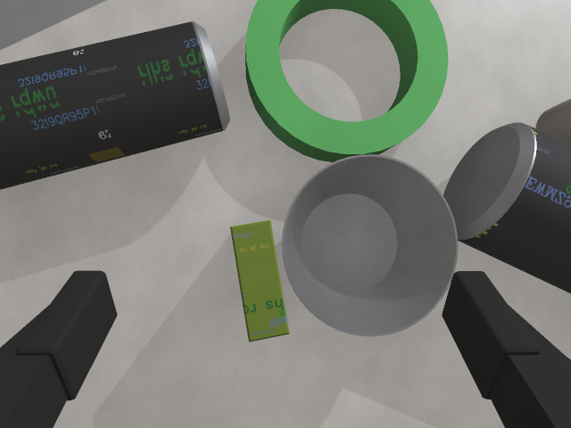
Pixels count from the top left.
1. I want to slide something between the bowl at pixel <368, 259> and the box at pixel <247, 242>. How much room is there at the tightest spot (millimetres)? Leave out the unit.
4
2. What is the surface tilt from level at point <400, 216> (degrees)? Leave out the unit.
65
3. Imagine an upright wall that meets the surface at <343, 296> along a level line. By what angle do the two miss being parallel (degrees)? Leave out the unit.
26
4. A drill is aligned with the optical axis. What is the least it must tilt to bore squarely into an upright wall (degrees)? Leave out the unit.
83
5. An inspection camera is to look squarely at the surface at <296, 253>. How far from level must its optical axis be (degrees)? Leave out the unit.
24
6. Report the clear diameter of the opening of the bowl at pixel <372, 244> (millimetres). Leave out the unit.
83
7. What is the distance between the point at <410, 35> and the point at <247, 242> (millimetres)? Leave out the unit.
151
